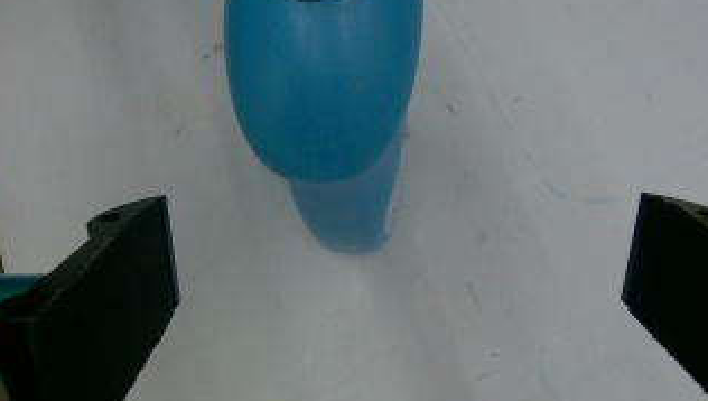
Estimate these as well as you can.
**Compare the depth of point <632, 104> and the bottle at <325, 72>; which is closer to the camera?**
the bottle at <325, 72>

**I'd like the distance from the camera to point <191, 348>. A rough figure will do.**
261 mm

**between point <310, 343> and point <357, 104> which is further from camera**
point <310, 343>

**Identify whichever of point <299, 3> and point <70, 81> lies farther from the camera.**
point <70, 81>

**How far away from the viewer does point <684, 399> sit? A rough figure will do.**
241 mm

